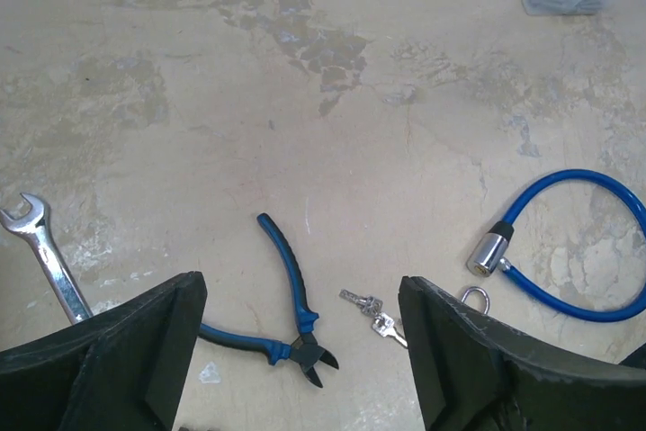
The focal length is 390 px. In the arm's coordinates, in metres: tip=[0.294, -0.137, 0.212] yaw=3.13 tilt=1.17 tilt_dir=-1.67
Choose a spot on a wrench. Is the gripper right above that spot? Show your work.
Wrench: at (31, 227)
Spot straight below the gripper: (262, 317)
Gap right in the image ≈ -0.191 m
Gap up in the image ≈ 0.068 m
Image right, in the arm's axes = (cos(yaw), sin(yaw)) = (cos(3.13), sin(3.13)) = (-1.000, 0.012)
Image up, in the arm's axes = (-sin(yaw), cos(yaw)) = (-0.012, -1.000)
Move = gap right × image right + gap up × image up = -0.191 × (-1.000, 0.012) + 0.068 × (-0.012, -1.000) = (0.190, -0.070) m
Target = tip + move = (0.294, -0.137) + (0.190, -0.070) = (0.484, -0.207) m
Length of the move = √(0.190² + (-0.070)²) = 0.202 m
Lined up (within 0.02 m)? 0.202 ≥ 0.02, so no
